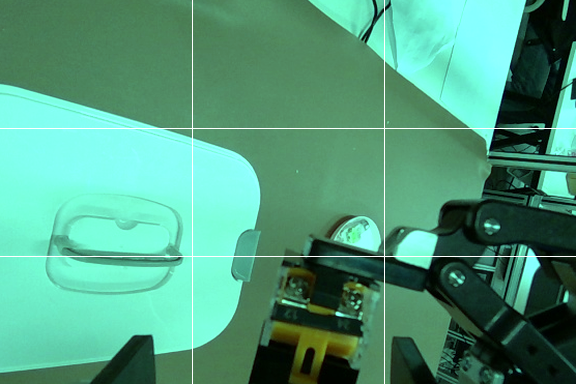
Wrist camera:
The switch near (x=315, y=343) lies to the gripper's right.
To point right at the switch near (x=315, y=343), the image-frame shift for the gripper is up.
